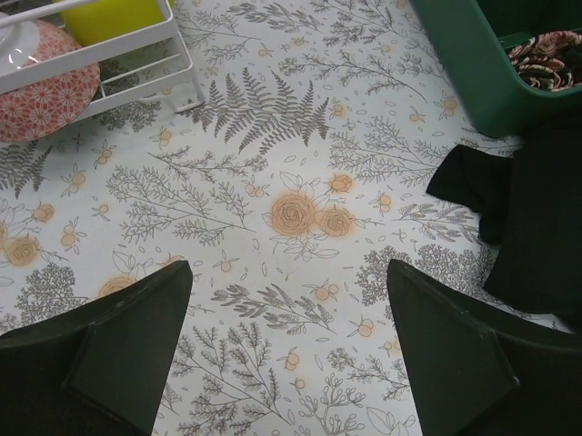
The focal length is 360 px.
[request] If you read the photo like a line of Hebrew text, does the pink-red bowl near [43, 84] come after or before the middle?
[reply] after
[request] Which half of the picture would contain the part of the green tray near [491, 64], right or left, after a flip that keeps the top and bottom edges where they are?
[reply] left
